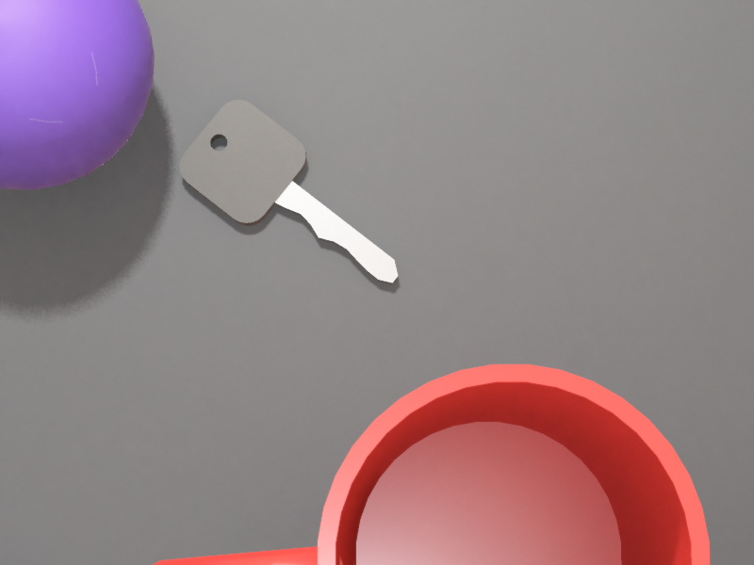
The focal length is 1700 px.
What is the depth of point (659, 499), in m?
0.31
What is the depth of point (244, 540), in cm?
38.5
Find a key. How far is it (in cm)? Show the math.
Location: (268, 181)
Edge pixels: (202, 131), (395, 280)
Span in the image = √((395 - 202)² + (280 - 131)²) = 244 px
Real span ≈ 5.7 cm
Distance from the camera = focal length × real span / span in the image = 1700 × 5.7 / 244 = 39.7 cm
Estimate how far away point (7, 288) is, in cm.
39.5
